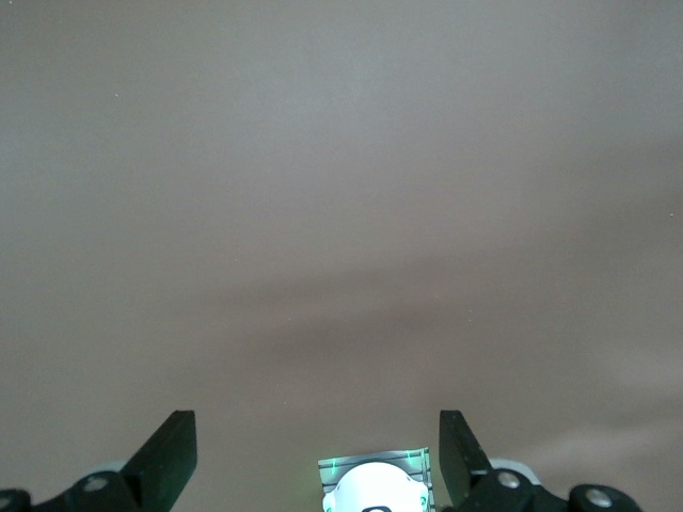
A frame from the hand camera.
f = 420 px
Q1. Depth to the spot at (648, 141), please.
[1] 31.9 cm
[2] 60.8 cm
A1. [2]

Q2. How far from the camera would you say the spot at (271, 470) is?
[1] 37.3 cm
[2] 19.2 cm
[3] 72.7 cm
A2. [3]

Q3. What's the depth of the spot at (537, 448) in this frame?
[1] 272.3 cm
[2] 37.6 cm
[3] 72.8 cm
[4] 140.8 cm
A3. [3]

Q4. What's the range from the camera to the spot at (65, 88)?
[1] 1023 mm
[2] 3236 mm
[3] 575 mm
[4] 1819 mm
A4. [3]

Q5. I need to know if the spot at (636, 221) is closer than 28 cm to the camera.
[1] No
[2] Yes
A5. [1]

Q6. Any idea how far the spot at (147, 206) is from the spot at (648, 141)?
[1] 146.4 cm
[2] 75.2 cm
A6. [2]

